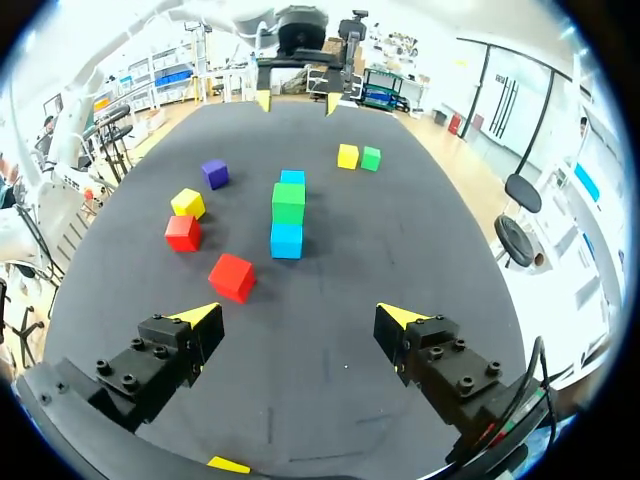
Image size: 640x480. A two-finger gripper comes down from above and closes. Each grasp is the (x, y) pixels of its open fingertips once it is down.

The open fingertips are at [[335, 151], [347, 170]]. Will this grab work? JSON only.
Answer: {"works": true}

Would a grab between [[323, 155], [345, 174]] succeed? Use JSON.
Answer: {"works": false, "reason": "slips"}

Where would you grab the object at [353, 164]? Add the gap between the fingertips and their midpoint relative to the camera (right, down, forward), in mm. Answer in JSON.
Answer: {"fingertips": [[334, 152], [358, 170]], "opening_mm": 63, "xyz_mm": [68, -123, 343]}

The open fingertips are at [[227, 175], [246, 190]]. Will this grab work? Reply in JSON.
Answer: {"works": false, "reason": "finger_hits_object"}

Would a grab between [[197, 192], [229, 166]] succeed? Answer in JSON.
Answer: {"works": true}

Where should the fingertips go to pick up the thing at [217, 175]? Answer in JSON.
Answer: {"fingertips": [[200, 185], [231, 171]]}

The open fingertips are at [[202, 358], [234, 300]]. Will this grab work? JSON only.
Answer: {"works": false, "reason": "finger_hits_object"}

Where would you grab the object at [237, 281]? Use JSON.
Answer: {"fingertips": [[209, 288], [262, 278]]}

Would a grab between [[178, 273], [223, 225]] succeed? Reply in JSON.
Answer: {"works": false, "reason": "slips"}

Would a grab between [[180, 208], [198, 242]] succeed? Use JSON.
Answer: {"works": false, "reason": "finger_hits_object"}

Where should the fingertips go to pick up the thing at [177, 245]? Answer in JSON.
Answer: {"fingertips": [[165, 258], [207, 219]]}

